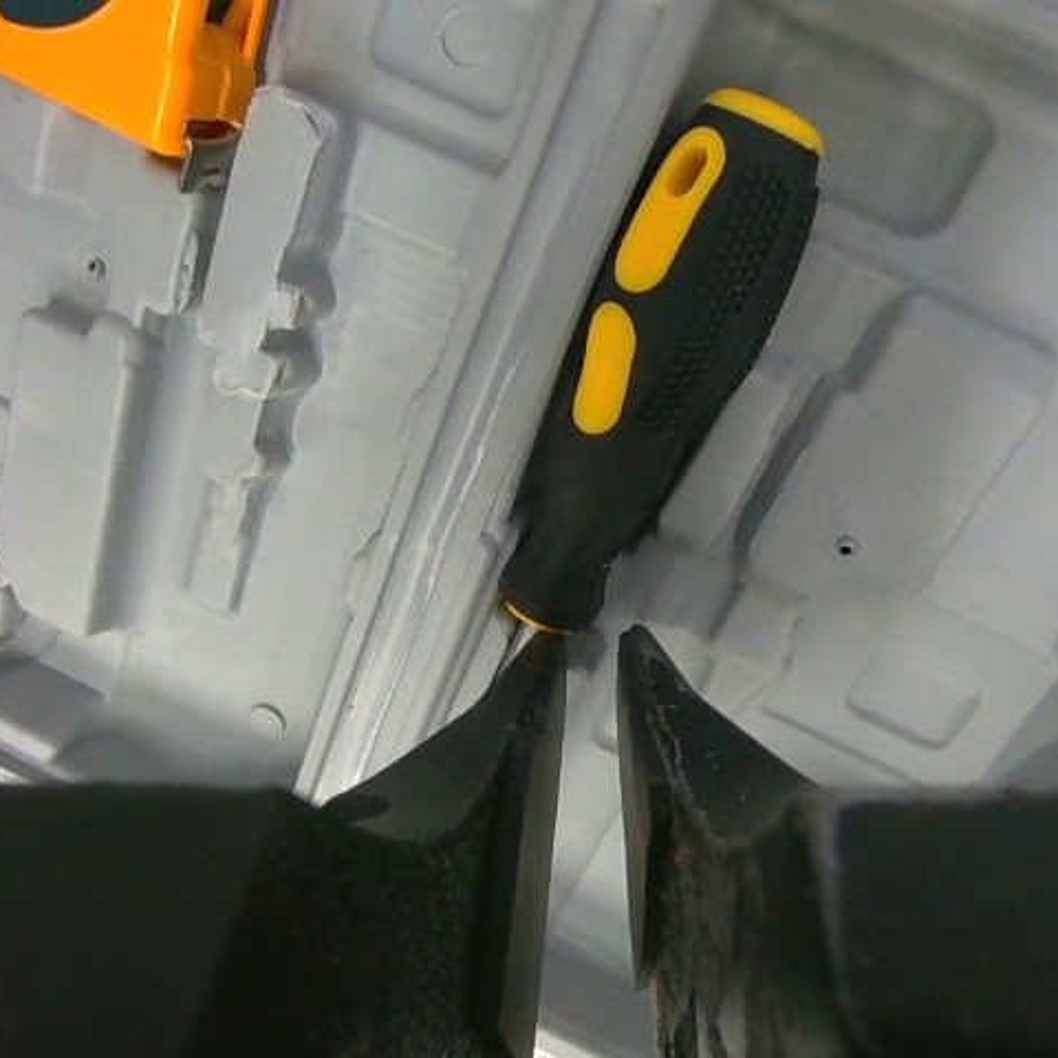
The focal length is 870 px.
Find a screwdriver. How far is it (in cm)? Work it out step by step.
Position in the image: (653, 375)
Edges: (539, 626), (774, 101)
Apparent size = √((774 − 539)² + (626 − 101)²) = 575 px
Real size ≈ 8.1 cm
Depth = focal length × real size ÷ apparent size = 870 × 8.1 ÷ 575 = 12.3 cm
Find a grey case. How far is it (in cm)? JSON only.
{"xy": [984, 441], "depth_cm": 12.7}
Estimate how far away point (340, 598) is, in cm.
16.9
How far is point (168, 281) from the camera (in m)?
0.14
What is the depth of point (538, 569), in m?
0.13
